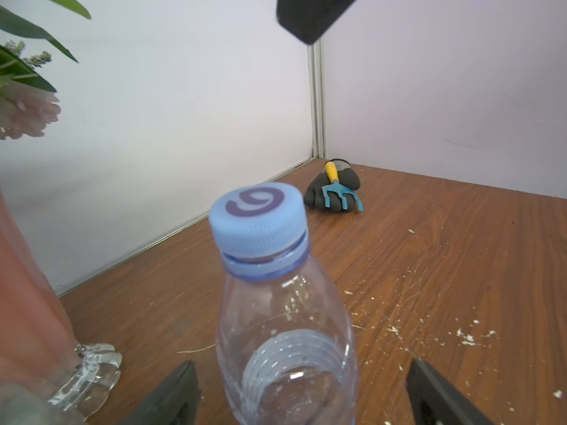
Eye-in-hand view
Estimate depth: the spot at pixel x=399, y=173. 58.3 cm.
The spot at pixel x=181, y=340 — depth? 27.2 cm.
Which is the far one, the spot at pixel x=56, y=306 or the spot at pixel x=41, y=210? The spot at pixel x=41, y=210.
